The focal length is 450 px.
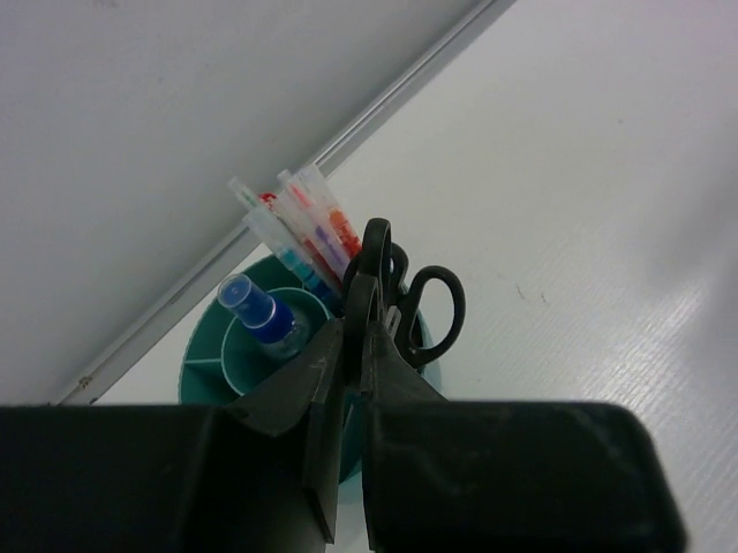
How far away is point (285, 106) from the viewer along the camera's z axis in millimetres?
449

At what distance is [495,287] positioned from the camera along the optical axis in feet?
1.106

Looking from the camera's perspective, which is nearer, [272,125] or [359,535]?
[359,535]

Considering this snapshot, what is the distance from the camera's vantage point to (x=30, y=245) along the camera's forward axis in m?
0.359

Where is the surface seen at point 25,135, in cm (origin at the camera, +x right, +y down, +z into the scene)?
(-24.9, -10.6, 32.0)

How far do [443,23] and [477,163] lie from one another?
237 mm

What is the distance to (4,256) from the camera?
35.1cm

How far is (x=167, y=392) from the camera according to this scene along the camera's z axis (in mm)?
378

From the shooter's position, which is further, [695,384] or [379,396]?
[695,384]

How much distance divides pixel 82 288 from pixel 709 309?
1.629 feet

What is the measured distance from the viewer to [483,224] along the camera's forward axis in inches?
14.37

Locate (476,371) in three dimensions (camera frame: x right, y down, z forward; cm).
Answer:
(7.3, 6.2, 31.2)

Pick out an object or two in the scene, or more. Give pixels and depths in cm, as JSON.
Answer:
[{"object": "metal rail", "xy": [346, 133], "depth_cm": 48.2}, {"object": "blue-capped bottle", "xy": [256, 311], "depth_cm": 21.1}, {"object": "tub", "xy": [198, 375], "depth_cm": 27.3}]

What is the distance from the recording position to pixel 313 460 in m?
0.074

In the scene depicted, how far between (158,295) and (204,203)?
10.7 cm

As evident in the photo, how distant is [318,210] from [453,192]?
6.75 inches

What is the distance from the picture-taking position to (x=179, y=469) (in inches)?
1.30

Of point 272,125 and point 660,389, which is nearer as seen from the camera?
point 660,389
